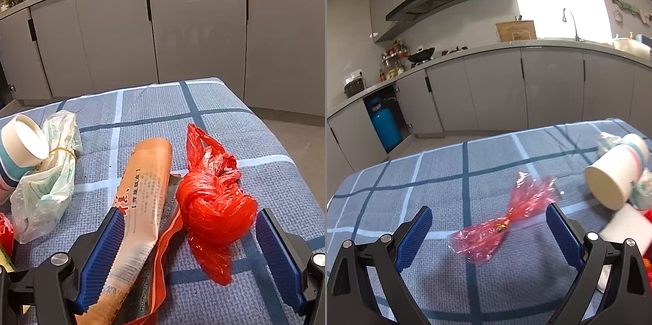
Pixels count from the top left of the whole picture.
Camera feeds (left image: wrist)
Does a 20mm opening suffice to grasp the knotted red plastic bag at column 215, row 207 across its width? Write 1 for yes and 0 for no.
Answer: 0
